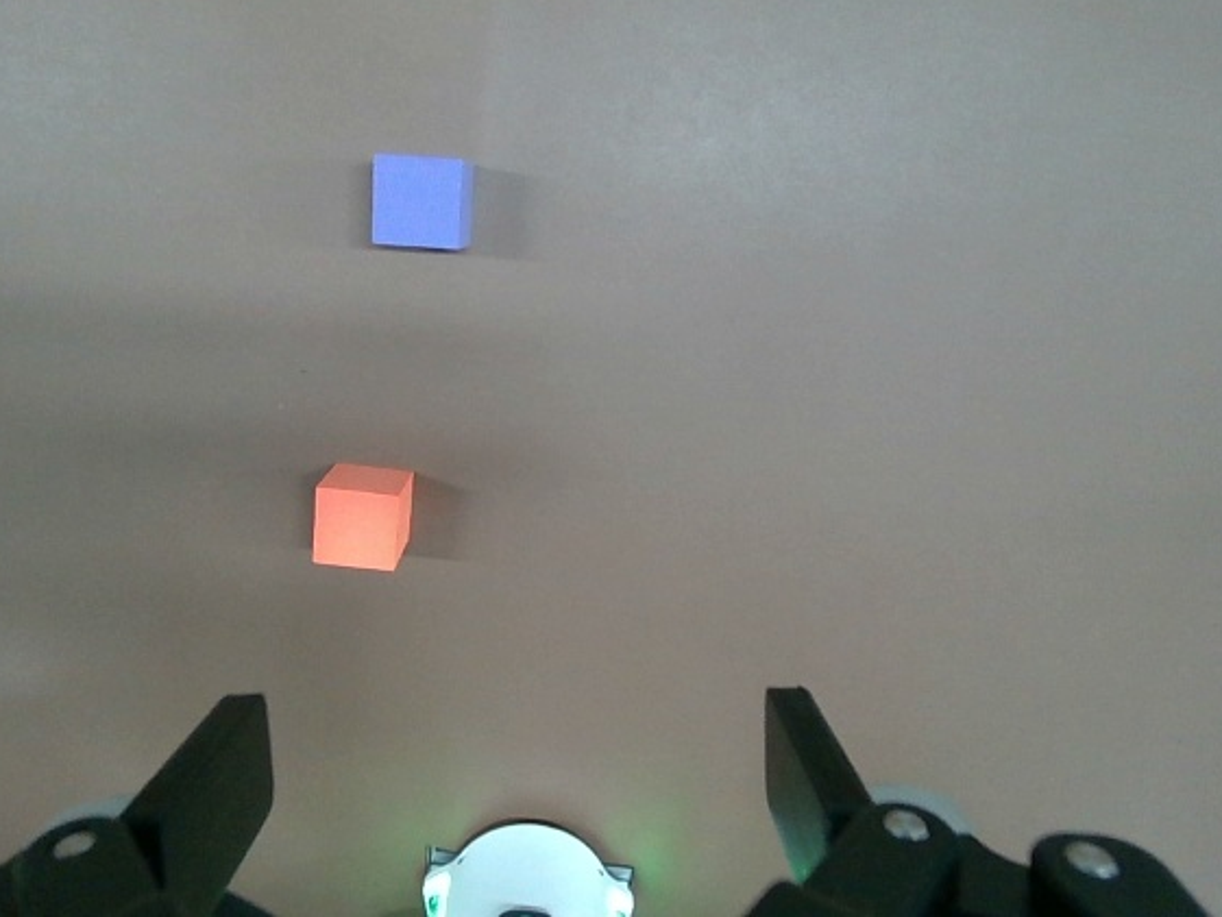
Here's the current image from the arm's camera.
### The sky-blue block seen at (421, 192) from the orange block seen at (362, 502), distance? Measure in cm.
about 22.6 cm

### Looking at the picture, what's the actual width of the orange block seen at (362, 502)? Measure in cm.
about 6.6 cm

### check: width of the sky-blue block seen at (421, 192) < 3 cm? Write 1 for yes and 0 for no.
0

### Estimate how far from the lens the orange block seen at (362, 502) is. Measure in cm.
about 61.7 cm

